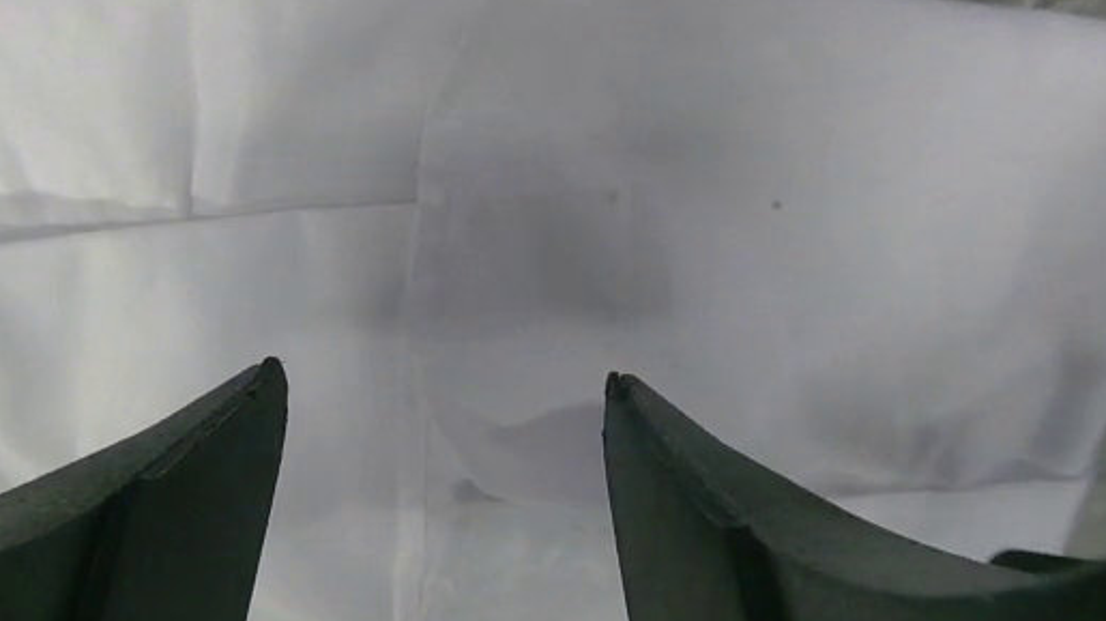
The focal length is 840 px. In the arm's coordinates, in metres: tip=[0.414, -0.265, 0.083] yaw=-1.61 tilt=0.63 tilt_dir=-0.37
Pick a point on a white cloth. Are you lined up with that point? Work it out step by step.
White cloth: pixel (99, 175)
Spot straight below the gripper: (393, 285)
Gap right in the image ≈ -0.066 m
Gap up in the image ≈ 0.029 m
Image right, in the arm's axes = (cos(yaw), sin(yaw)) = (cos(-1.61), sin(-1.61)) = (-0.039, -0.999)
Image up, in the arm's axes = (-sin(yaw), cos(yaw)) = (0.999, -0.039)
Move = gap right · image right + gap up · image up = -0.066 · (-0.039, -0.999) + 0.029 · (0.999, -0.039) = (0.032, 0.065) m
New position = tip + move = (0.414, -0.265) + (0.032, 0.065) = (0.446, -0.200) m
Distance to move = √(0.032² + 0.065²) = 0.072 m
Lined up (within 0.02 m)? 0.072 ≥ 0.02, so no
